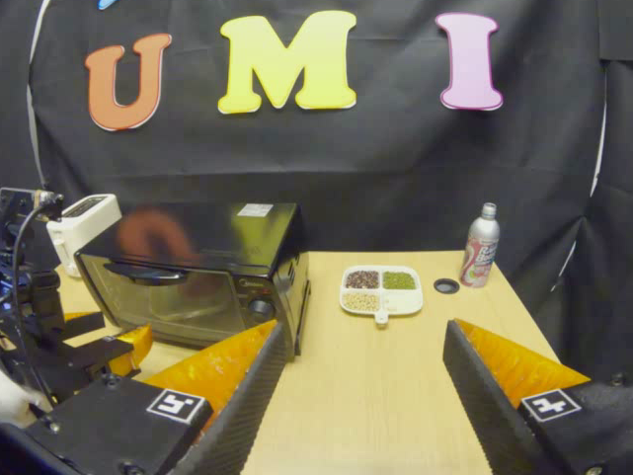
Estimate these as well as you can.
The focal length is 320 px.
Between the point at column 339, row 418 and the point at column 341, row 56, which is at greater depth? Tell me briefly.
Looks like the point at column 341, row 56.
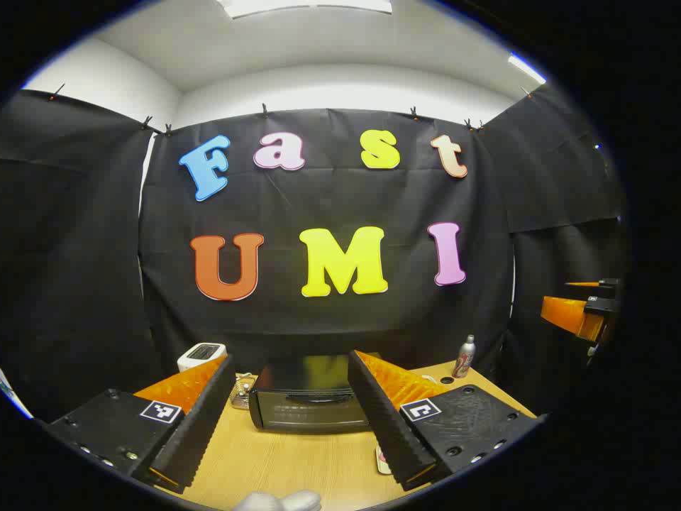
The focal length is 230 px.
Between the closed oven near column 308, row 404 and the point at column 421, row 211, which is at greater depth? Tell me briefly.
Looks like the point at column 421, row 211.
